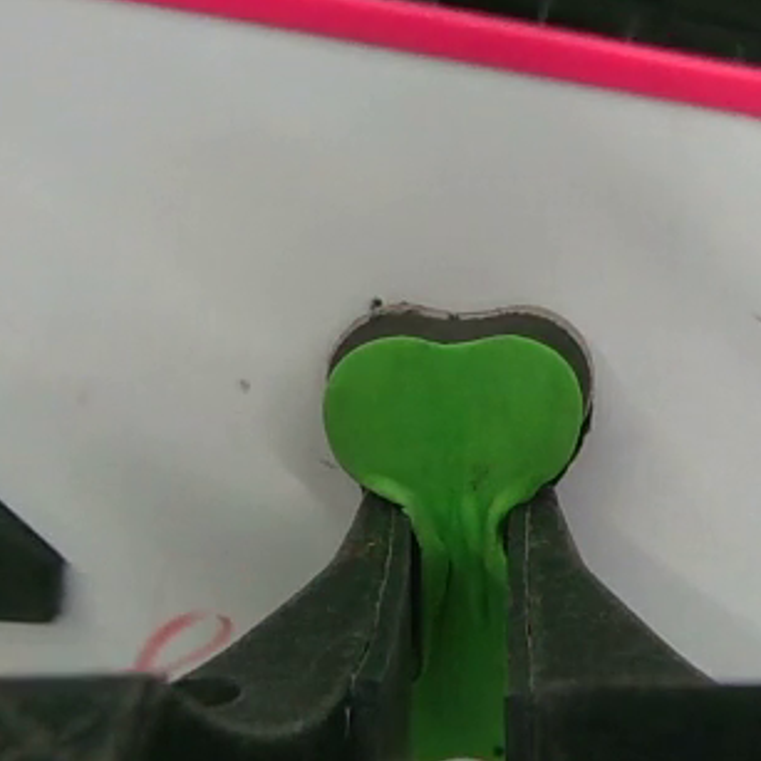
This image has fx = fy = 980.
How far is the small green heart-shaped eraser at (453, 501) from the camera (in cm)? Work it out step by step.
Physical span ≈ 5.8 cm
Endpoints: (453, 343), (453, 759)
Apparent span = 759 − 343 = 416 px
Distance = focal length × physical span / apparent span = 980 × 5.8 / 416 = 13.7 cm
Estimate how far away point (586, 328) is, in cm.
14.6
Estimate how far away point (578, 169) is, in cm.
13.7
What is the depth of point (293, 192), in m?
0.138
